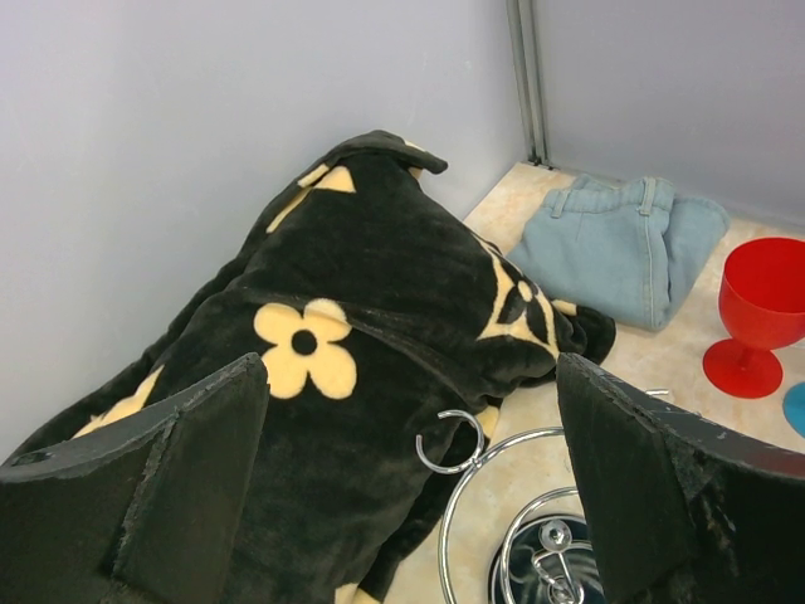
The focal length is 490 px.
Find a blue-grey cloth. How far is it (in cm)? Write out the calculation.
Position in the image: (624, 252)
Opposite edges: (540, 208), (696, 277)
Apparent size = sqrt((696 - 540)^2 + (277 - 208)^2) = 171 px
True size ≈ 22.9 cm
Depth = focal length * true size / apparent size = 490 * 22.9 / 171 = 65.6 cm
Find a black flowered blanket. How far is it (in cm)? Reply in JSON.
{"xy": [386, 317], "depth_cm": 45.1}
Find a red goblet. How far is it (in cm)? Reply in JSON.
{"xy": [761, 298], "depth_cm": 43.9}
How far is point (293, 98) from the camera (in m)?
0.531
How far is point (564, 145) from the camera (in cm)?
84.8
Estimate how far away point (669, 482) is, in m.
0.082
